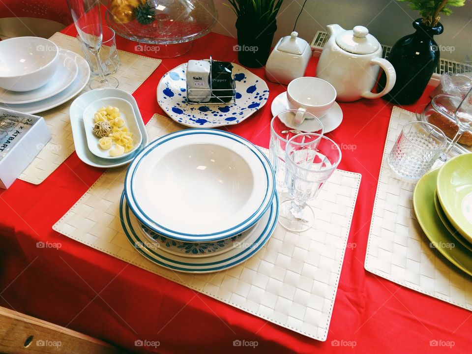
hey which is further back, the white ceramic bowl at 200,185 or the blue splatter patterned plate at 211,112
The blue splatter patterned plate
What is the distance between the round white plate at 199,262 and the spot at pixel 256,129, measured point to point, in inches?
Approx. 13.1 inches
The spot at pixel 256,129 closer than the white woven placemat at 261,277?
No
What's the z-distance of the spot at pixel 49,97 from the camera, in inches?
Approx. 35.1 inches
